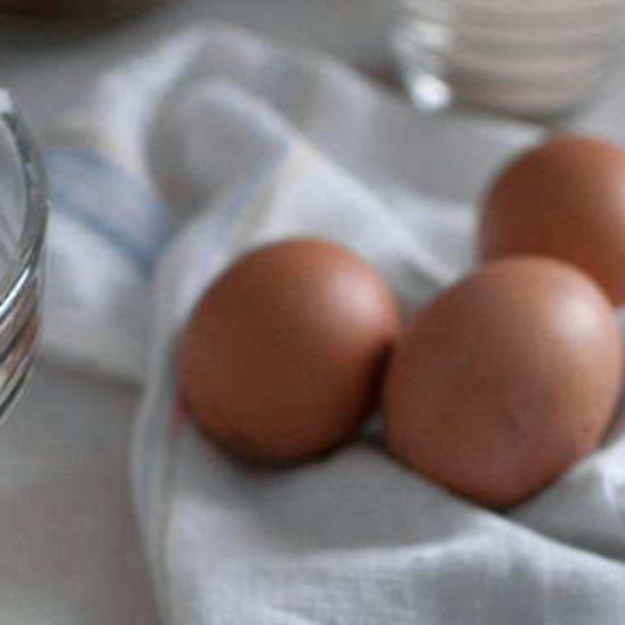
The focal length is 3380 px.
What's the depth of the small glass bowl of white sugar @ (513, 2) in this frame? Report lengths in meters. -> 0.843
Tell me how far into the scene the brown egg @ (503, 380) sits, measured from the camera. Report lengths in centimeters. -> 67.7
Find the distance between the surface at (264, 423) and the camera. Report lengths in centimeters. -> 69.7
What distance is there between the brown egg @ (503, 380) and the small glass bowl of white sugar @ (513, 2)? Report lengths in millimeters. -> 191
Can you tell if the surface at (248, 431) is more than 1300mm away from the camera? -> No.
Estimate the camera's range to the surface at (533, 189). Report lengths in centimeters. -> 73.2
